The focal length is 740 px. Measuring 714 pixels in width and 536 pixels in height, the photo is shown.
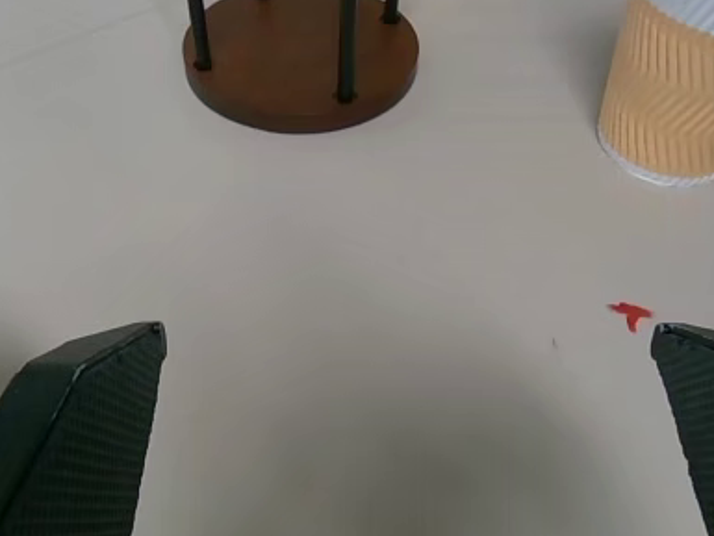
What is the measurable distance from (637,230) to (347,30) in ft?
0.45

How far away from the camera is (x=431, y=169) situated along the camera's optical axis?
29.8 cm

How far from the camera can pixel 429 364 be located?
0.755 ft

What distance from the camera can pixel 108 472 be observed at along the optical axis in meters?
0.08

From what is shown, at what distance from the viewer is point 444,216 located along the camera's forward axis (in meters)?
0.28

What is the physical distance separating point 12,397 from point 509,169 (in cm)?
25.1

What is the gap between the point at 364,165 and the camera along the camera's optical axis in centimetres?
29.8

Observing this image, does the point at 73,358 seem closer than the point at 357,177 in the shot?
Yes

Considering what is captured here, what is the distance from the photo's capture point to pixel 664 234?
27.5cm

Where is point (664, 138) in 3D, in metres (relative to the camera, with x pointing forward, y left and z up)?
(0.276, -0.114, 0.048)

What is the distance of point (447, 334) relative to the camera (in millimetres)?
239

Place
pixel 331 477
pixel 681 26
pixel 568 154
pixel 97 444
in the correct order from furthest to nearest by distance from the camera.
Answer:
pixel 568 154, pixel 681 26, pixel 331 477, pixel 97 444

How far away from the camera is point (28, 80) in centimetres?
33.4

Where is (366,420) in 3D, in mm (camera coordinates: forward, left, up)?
(215, -3, -45)

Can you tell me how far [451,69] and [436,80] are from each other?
12 millimetres

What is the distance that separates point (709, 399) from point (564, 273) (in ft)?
0.56

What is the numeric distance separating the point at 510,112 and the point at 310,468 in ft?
0.62

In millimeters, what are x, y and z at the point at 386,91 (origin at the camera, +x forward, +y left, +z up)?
(316, -12, 75)

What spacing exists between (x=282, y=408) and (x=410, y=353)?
4.5 centimetres

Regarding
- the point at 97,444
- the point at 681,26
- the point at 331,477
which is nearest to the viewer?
the point at 97,444

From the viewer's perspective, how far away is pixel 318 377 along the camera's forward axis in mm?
226

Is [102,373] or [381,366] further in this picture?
[381,366]
